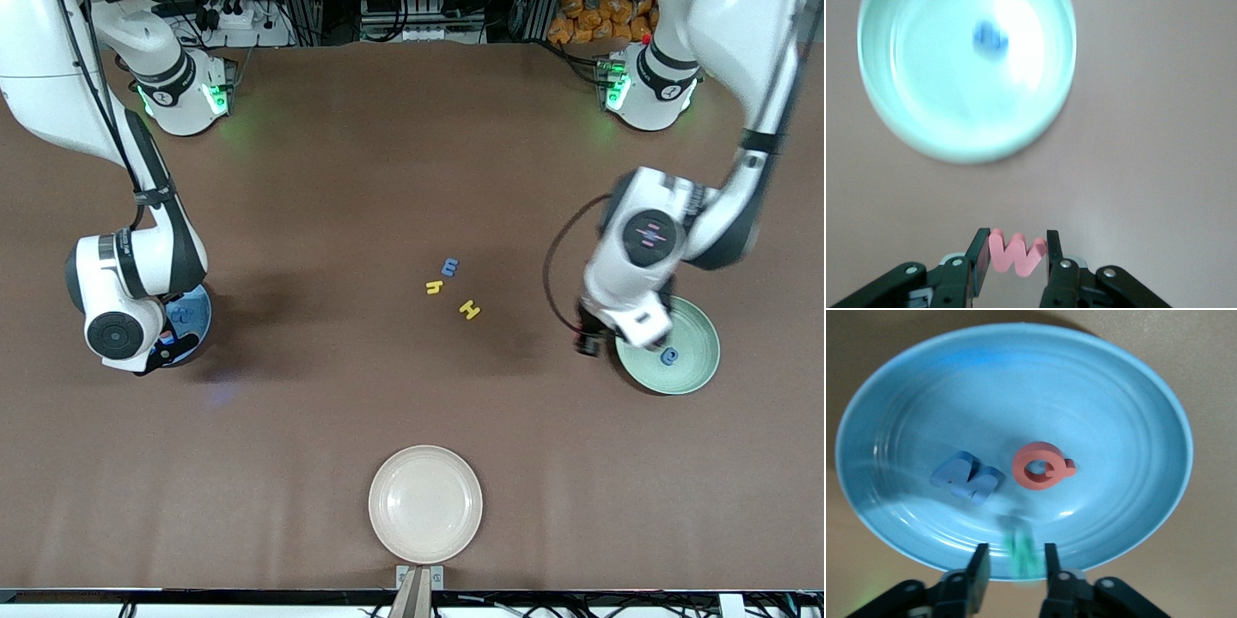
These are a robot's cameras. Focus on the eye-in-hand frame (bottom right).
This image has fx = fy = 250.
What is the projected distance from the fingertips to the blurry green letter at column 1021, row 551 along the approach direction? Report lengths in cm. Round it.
3
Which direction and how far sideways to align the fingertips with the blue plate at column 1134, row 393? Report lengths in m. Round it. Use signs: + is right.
0.06
